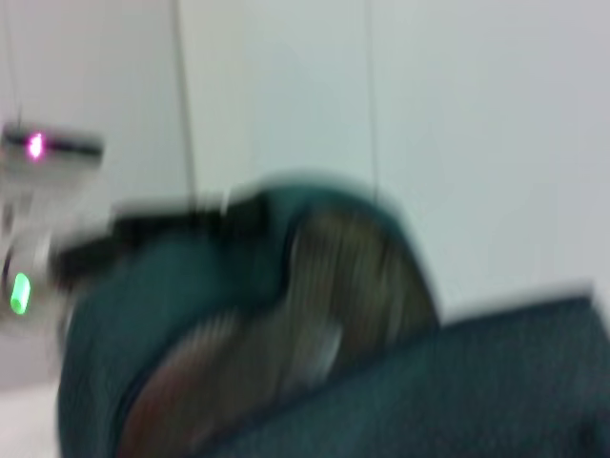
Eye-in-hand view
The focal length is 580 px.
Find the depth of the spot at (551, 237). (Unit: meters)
~0.528 meters
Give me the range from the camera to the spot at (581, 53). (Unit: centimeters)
~48.3 centimeters
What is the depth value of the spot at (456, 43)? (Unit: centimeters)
~60.0 centimeters
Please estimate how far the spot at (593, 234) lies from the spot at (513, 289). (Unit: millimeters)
~106 millimeters
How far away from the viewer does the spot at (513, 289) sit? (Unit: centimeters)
~57.5 centimeters
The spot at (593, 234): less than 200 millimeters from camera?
no
